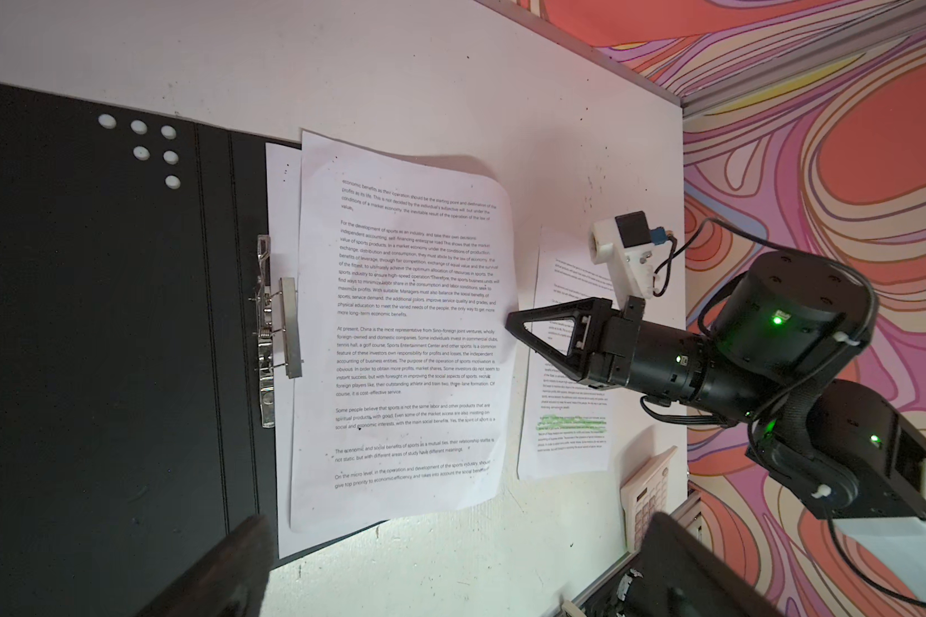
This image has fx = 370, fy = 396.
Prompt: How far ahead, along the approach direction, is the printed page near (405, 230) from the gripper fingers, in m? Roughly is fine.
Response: 0.29

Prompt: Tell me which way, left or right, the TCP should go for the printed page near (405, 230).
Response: left

